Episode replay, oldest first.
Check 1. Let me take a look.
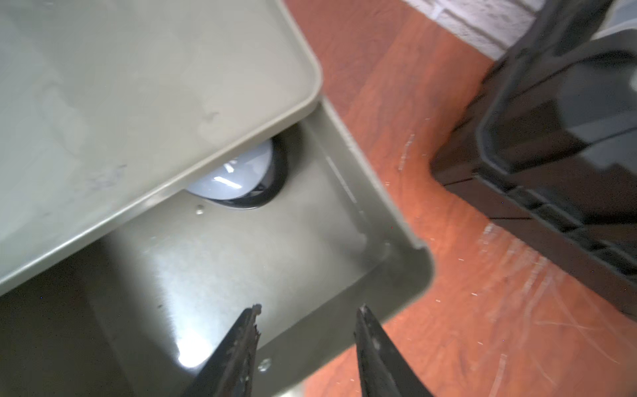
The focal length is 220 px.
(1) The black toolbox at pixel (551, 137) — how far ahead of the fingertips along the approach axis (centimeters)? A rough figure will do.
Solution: That'd be 8 cm.
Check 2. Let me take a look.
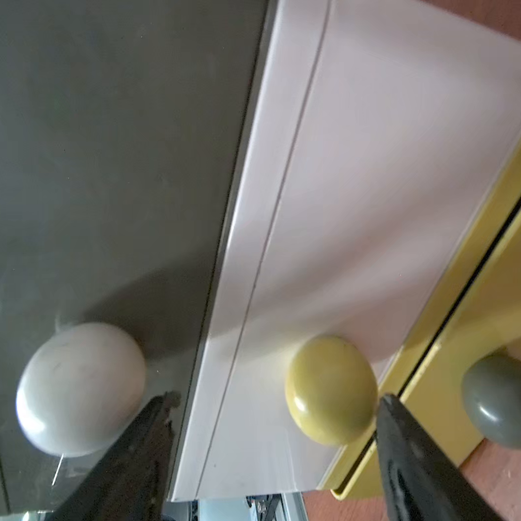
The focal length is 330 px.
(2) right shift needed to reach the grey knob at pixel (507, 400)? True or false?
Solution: true
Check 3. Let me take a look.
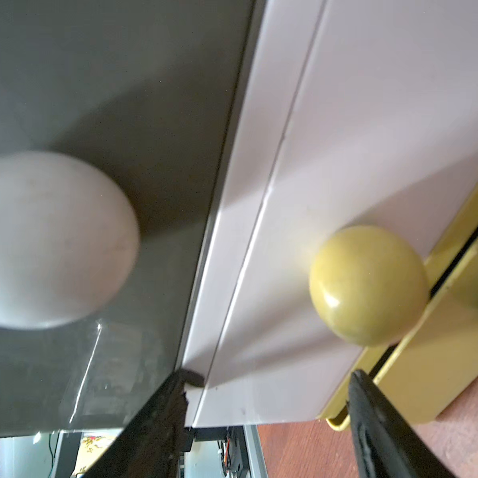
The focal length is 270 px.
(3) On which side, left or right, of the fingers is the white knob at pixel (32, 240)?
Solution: Going by the photo, left.
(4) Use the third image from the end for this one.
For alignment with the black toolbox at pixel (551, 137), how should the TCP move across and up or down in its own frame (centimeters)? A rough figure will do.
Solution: Slide 16 cm right and 5 cm up.
